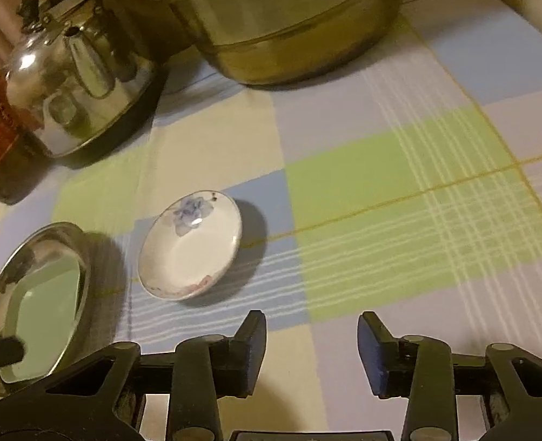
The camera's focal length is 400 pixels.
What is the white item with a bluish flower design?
A small dish or saucer.
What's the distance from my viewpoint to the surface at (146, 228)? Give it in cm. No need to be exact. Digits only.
40
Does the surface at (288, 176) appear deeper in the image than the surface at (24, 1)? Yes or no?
no
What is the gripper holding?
The gripper isn't holding anything.
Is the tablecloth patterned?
Yes, it is.
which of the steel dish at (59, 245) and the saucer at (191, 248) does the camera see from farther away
steel dish
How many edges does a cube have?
A cube has twelve edges.
